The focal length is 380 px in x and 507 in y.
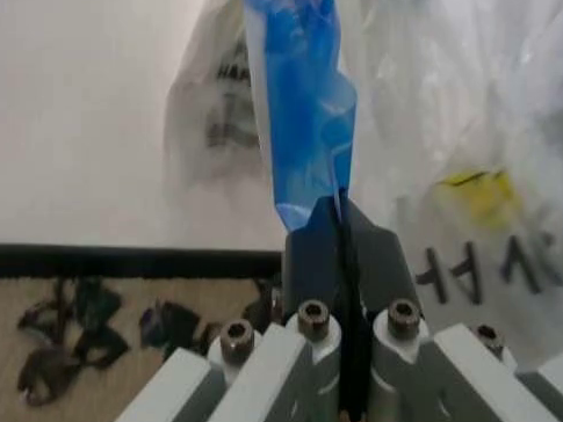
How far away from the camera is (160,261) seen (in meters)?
0.629

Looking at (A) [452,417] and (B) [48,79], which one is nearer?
(A) [452,417]

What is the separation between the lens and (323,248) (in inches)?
4.44

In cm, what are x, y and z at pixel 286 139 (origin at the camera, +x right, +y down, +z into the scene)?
(0.2, -2.0, 14.1)

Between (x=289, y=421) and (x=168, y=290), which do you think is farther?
(x=168, y=290)

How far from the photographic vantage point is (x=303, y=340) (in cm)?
7.7

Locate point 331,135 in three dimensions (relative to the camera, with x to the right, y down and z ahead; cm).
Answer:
(1.8, -2.0, 13.4)

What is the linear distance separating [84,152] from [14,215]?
12.2 centimetres

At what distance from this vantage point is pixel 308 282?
0.332 feet

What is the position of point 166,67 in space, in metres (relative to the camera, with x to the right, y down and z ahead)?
(-0.137, -0.129, 0.463)

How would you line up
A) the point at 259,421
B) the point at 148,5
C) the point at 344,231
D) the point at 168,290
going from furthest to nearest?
the point at 168,290
the point at 148,5
the point at 344,231
the point at 259,421

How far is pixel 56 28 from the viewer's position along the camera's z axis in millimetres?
412

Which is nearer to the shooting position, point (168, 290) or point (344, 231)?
point (344, 231)

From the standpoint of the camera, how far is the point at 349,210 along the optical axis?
129 mm

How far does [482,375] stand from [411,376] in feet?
0.063

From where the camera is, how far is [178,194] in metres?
0.566

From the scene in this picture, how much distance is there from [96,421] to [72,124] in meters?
0.285

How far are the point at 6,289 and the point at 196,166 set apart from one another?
31.5 centimetres

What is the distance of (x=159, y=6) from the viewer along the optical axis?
0.425 metres

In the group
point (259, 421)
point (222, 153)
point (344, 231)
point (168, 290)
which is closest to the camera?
point (259, 421)

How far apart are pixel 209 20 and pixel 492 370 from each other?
13.81 inches

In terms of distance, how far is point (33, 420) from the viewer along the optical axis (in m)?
0.475

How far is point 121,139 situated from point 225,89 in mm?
147
